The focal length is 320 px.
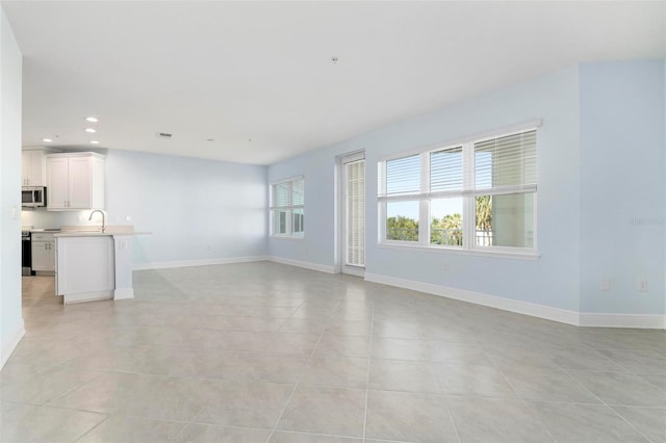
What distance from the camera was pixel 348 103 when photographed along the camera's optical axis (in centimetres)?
453

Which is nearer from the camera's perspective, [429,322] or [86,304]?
[429,322]

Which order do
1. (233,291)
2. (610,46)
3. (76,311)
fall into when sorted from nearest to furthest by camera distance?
1. (610,46)
2. (76,311)
3. (233,291)

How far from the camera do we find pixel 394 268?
5484 millimetres

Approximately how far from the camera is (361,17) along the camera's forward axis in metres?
2.59

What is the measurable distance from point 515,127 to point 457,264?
1.93m

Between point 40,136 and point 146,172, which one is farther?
point 146,172

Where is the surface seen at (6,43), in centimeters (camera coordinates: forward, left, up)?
(264, 270, 148)

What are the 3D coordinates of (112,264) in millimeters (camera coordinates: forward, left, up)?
(4621, 3180, -624)

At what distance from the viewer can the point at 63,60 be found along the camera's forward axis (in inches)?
130

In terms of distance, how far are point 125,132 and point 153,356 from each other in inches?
196

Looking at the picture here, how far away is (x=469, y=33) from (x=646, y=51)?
195cm

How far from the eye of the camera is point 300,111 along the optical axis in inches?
192

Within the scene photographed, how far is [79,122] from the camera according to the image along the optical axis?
536cm

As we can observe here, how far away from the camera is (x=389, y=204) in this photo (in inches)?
224

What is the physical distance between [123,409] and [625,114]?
508cm

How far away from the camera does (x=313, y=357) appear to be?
2.61m

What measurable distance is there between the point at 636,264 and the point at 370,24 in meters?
3.62

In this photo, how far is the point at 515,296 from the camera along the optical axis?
3885mm

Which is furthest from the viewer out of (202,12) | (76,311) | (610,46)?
(76,311)

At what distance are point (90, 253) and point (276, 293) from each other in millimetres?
2646

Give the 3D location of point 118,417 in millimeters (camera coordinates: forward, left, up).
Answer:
(1796, 1207, -1102)
